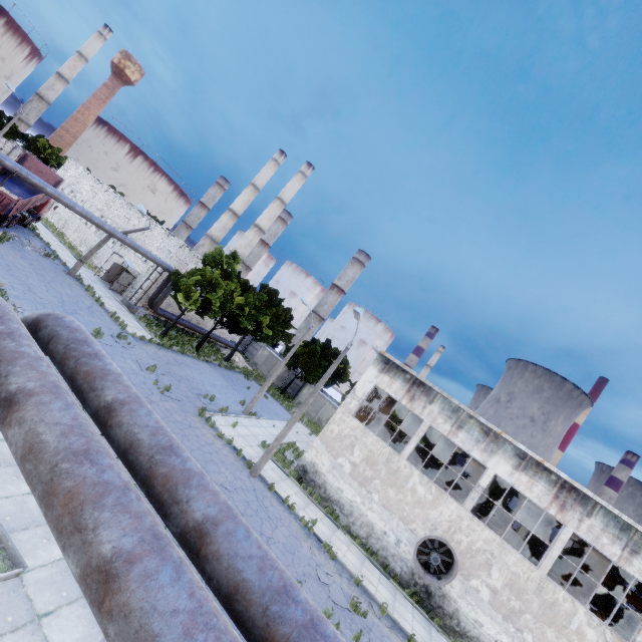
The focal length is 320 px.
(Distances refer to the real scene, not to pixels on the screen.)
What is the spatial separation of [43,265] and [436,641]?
33968mm

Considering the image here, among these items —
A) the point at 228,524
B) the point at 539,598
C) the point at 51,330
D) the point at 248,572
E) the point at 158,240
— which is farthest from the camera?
the point at 158,240

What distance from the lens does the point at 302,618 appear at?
9.09ft

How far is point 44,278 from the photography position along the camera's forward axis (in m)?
22.1

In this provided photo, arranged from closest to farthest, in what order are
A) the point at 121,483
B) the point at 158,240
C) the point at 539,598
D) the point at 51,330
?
the point at 121,483 → the point at 51,330 → the point at 539,598 → the point at 158,240

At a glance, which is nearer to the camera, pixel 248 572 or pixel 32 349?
pixel 248 572

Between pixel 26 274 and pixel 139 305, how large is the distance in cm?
1156

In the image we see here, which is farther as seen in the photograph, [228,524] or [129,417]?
[129,417]

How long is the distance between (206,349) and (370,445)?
22905 millimetres

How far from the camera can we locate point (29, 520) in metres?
7.61

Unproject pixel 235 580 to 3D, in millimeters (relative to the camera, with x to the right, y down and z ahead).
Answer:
(-773, 2337, 2893)

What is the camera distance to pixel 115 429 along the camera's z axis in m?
3.75

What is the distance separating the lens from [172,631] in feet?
6.62

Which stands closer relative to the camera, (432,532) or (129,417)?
(129,417)

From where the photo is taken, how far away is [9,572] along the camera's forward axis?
6.34 metres

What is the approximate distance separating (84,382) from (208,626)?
3.27m

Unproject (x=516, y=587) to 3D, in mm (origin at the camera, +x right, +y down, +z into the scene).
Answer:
(9791, 13366, 16109)

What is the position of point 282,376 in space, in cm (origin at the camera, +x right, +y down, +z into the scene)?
(-534, 769, 4434)

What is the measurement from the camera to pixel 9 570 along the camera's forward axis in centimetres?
650

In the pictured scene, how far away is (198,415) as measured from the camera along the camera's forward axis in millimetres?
19203

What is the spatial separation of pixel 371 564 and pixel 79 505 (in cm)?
1964

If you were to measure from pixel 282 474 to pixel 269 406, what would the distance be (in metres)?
13.3

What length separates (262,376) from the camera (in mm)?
43656
